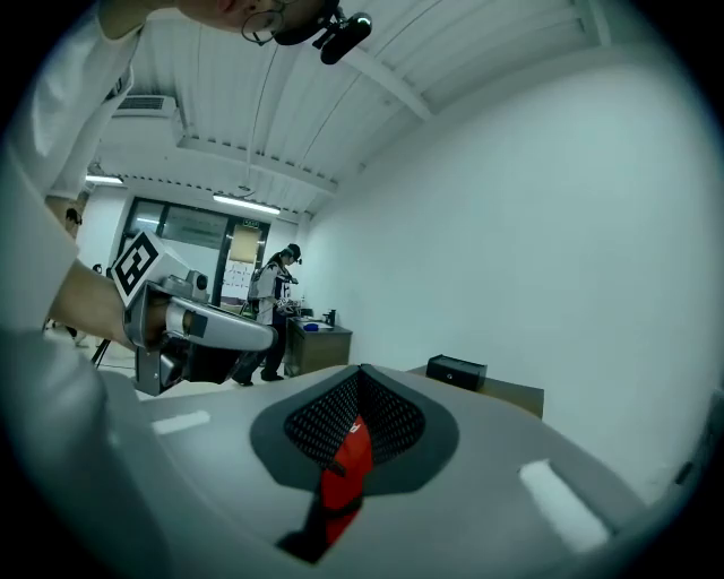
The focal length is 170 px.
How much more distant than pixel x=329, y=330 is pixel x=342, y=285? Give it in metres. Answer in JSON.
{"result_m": 0.37}

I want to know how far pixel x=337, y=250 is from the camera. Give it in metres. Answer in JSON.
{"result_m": 2.23}

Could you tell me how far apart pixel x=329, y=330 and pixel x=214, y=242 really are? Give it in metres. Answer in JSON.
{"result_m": 3.93}

